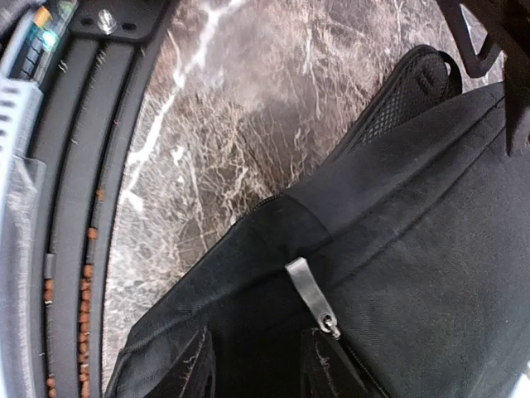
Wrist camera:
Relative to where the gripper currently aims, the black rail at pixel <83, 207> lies 11.5cm to the left and 1.3cm up.
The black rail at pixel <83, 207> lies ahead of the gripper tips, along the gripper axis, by 8.1cm.
